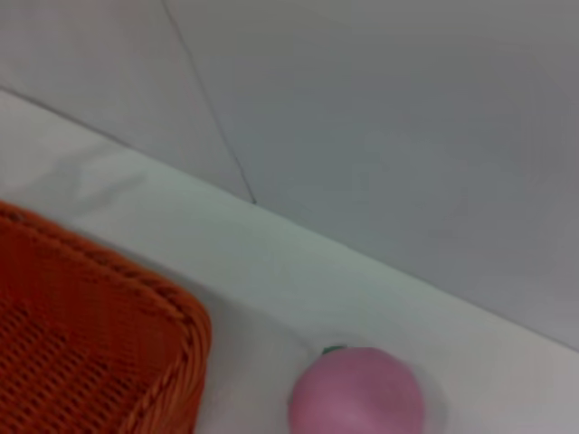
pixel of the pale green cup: Not visible.
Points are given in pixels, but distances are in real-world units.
Distance (point x=431, y=374, point x=271, y=174): 161 millimeters.
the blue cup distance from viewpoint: Blue cup not visible.
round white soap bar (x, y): Not in frame.
